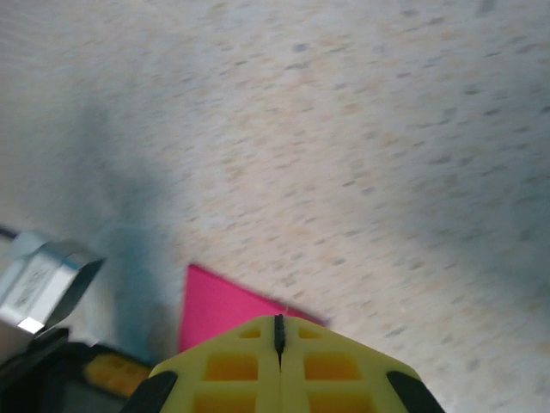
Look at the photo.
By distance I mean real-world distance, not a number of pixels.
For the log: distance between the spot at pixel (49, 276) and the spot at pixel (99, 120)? Somewhere around 15.3 cm.
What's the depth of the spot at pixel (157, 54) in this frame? It's roughly 22.1 cm from the lens.
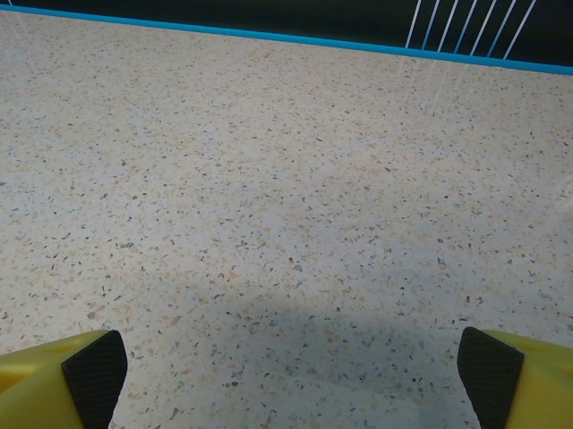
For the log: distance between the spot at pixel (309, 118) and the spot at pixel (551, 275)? Somewhere around 19.9 cm.
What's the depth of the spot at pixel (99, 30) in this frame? It's roughly 38.3 cm from the lens.
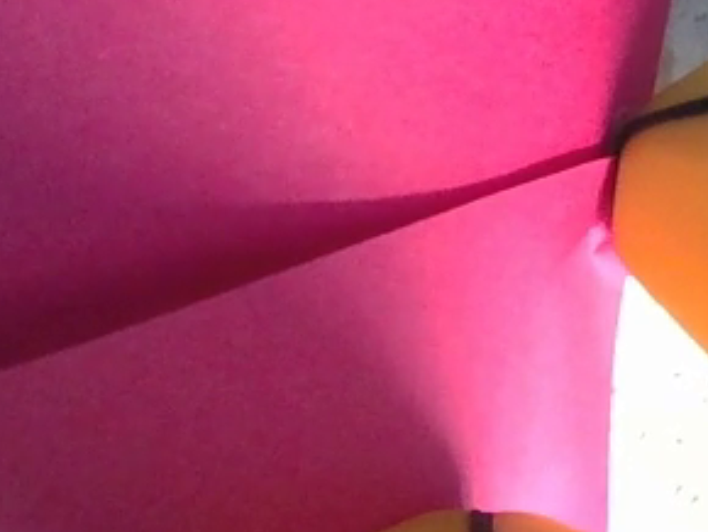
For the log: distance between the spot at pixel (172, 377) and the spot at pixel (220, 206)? Somewhere around 1.3 cm.
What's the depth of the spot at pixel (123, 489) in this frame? It's roughly 7.1 cm from the lens.
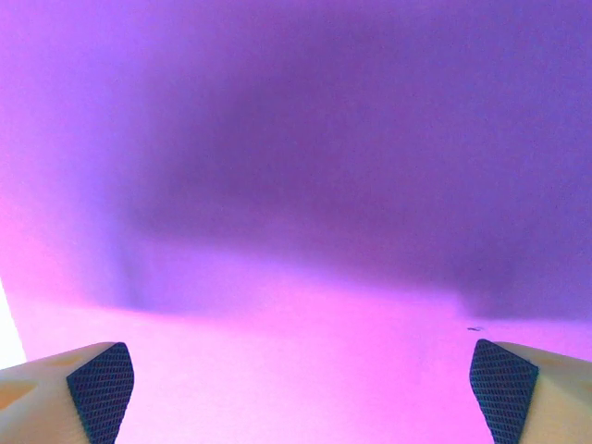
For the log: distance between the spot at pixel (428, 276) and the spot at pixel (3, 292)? Somewhere around 12.7 cm.
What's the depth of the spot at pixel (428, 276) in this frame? It's roughly 10.2 cm from the lens.
